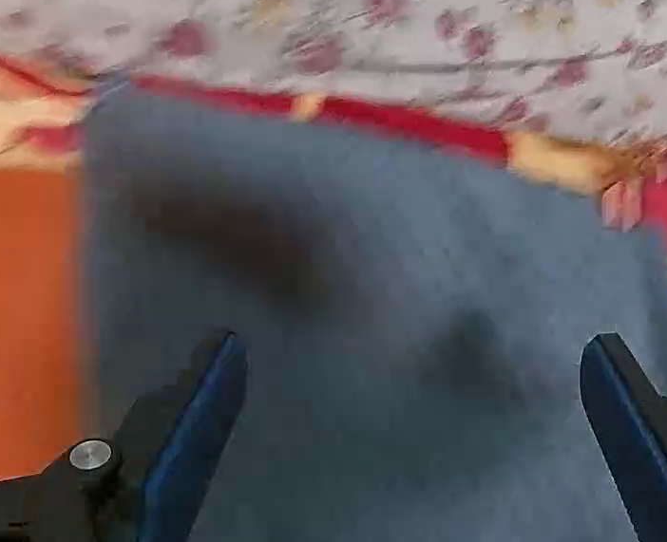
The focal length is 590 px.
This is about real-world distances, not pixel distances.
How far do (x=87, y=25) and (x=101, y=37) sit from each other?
0.011 meters

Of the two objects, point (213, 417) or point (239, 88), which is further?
point (239, 88)

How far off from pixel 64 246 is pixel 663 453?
233mm

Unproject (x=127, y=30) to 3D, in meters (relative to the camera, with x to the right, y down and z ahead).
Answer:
(-0.115, -0.125, 0.284)

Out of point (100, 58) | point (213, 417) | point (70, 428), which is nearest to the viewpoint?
point (213, 417)

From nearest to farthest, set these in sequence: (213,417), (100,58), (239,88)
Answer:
(213,417), (100,58), (239,88)

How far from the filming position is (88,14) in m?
0.272

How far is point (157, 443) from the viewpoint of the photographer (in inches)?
3.38

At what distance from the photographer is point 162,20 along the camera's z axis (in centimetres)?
28.5

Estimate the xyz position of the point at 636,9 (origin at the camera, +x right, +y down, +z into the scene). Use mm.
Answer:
(220, -191, 357)

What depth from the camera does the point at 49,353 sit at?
0.206 metres

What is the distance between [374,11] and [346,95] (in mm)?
54

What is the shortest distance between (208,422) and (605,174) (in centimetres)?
37.4

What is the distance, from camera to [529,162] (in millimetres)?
377

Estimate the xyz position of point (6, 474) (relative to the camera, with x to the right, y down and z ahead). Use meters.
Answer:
(-0.116, 0.073, 0.174)

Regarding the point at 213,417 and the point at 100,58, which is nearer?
the point at 213,417

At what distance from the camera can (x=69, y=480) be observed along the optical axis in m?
0.077

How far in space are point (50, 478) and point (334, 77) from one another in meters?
0.295

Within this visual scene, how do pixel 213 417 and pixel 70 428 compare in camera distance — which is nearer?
pixel 213 417

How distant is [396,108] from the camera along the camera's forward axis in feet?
1.157

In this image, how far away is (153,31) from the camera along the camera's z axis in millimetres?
289

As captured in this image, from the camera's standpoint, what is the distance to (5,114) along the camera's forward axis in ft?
0.873
